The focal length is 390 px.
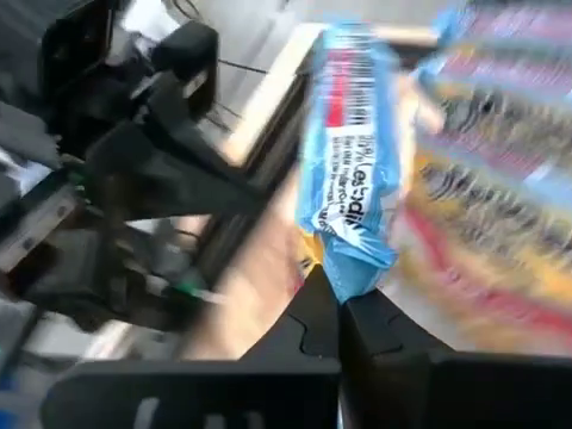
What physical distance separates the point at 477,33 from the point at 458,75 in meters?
0.02

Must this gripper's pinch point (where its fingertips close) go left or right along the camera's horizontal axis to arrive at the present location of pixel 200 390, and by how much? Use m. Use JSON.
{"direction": "left", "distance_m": 0.019}

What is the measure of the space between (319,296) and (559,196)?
0.13 metres

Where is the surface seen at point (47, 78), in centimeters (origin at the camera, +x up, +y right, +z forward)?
(6.0, -10.6, 17.0)

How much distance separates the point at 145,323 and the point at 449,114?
1.269ft

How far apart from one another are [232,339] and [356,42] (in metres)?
0.35

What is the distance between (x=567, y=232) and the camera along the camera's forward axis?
5.92 inches

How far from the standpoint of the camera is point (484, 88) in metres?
0.18

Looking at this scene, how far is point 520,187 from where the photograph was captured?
168 mm

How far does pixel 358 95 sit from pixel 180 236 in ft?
1.46

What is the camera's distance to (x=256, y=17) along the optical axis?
8.268 ft

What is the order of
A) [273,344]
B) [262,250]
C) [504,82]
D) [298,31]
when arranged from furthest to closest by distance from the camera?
[298,31], [262,250], [504,82], [273,344]

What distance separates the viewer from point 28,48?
0.524ft

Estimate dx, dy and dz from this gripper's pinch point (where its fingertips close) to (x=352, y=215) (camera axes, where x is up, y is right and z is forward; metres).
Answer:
(0.019, 0.003, -0.023)

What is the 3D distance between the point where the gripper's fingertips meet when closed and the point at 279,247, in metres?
0.29

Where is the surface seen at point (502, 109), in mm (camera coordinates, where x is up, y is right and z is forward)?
(49, 100, 175)

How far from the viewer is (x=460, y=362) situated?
0.04 metres

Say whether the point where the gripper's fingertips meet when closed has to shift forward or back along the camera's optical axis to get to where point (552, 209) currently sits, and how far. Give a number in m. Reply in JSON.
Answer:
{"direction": "forward", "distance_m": 0.046}

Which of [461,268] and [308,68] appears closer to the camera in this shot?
[461,268]

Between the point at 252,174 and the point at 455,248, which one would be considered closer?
the point at 455,248

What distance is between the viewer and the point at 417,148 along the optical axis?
0.22m

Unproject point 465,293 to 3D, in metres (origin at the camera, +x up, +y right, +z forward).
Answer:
(-0.042, 0.095, 0.201)

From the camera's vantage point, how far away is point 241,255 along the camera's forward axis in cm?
44.1

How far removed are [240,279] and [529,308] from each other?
30.4 centimetres

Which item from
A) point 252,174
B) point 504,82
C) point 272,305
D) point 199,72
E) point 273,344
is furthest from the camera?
point 252,174

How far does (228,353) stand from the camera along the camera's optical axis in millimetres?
395

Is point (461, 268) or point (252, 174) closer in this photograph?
point (461, 268)
